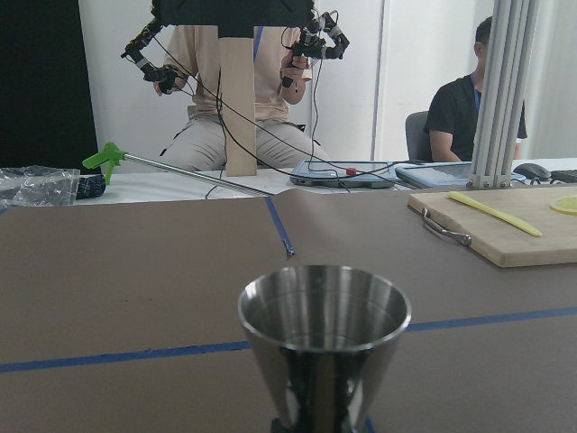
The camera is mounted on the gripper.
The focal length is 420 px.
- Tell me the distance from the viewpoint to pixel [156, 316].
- 14.0in
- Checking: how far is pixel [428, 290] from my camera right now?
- 15.6in
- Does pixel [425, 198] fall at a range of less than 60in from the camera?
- yes
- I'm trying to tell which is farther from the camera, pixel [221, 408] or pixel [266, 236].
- pixel [266, 236]
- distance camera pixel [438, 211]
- 22.6in
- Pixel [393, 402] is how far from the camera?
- 10.3in
